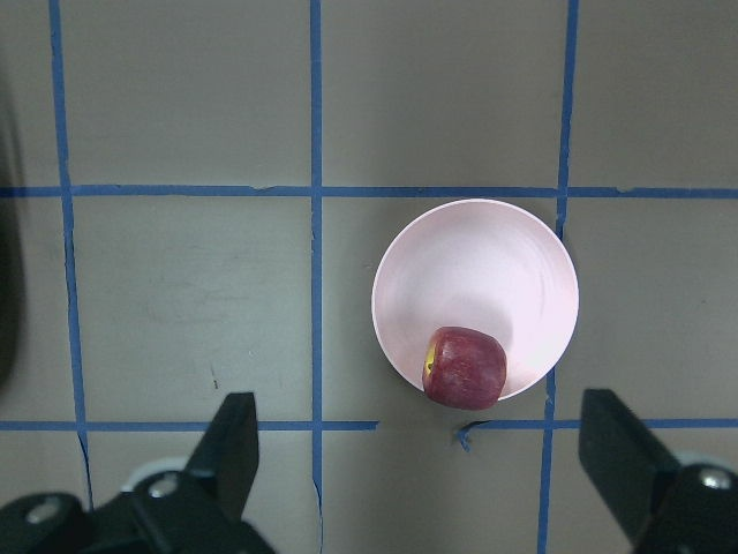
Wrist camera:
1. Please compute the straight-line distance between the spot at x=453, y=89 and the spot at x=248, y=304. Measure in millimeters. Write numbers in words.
Two hundred eighty-eight millimetres.
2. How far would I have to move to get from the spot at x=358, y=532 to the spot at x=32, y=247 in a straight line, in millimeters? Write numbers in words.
Four hundred thirty-seven millimetres.
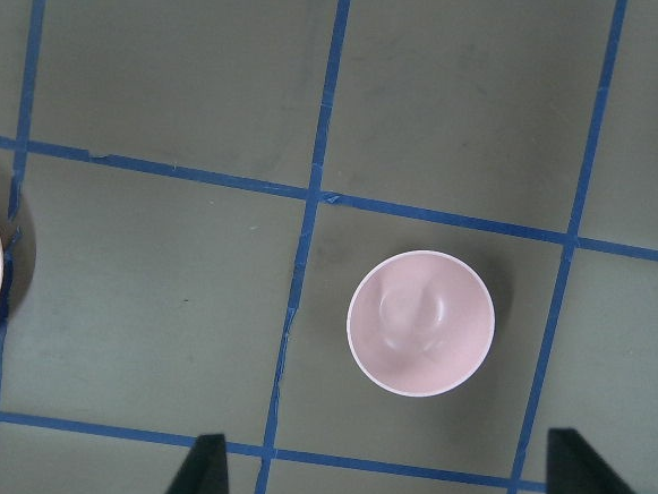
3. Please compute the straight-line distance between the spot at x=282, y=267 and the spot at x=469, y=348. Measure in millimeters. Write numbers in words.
One hundred seventy-three millimetres.
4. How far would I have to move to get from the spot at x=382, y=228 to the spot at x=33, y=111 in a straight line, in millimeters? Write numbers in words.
Three hundred five millimetres.
